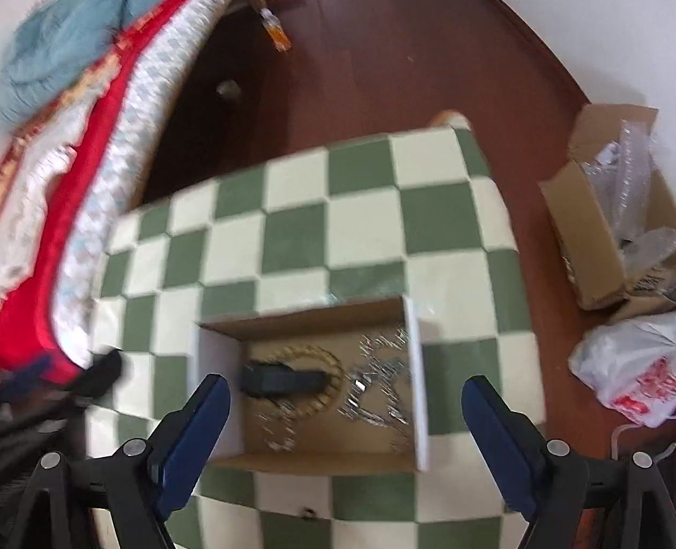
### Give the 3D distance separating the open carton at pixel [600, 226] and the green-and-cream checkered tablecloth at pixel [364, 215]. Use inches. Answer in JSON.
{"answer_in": 19.7}

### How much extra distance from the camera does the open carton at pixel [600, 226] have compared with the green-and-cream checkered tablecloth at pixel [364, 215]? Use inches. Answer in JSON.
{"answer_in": 5.9}

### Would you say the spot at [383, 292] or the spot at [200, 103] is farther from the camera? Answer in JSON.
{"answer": "spot at [200, 103]"}

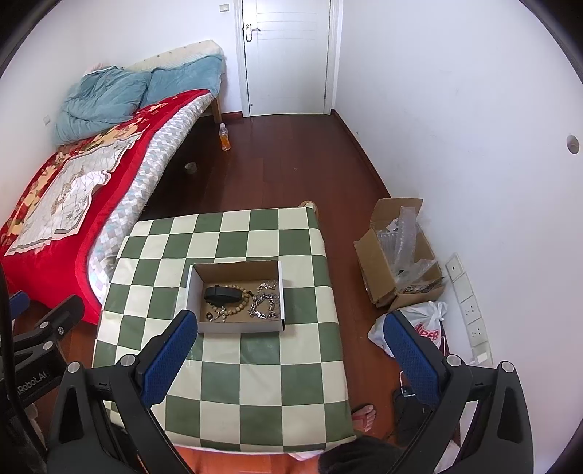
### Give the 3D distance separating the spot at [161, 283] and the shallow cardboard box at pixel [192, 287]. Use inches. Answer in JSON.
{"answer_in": 5.2}

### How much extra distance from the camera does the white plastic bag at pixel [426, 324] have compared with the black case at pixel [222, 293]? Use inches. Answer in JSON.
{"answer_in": 7.7}

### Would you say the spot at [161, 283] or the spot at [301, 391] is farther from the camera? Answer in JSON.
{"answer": "spot at [161, 283]"}

